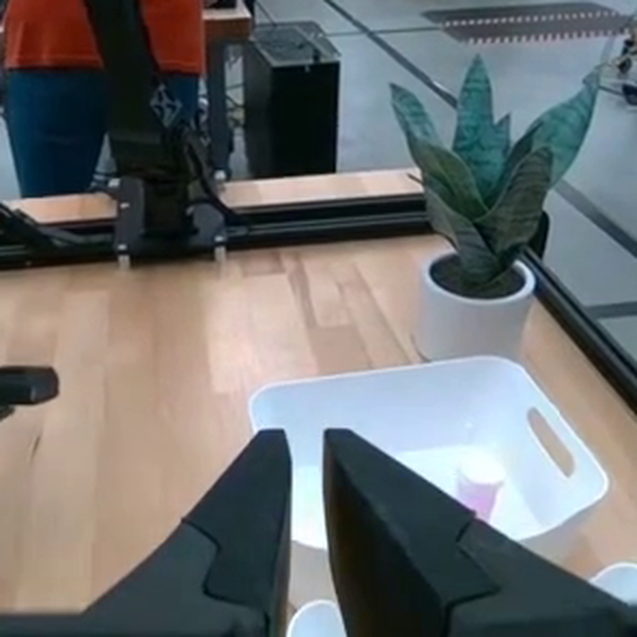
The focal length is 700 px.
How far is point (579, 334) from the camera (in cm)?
62.9
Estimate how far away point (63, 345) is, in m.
0.656
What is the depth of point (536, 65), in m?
4.174
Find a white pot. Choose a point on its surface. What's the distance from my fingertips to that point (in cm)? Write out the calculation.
Where the fingertips would meet: pixel (313, 459), depth ≈ 10.9 cm
White pot: pixel (468, 326), depth ≈ 58.1 cm
Forward = object depth − fingertip depth = 58.1 − 10.9 = 47.2 cm
Right of the fingertips ≈ 17.5 cm
Down from the fingertips ≈ -3.0 cm
Straight-line distance = √(forward² + right² + down²) = √(47.2² + 17.5² + (-3.0)²) = 50.4 cm
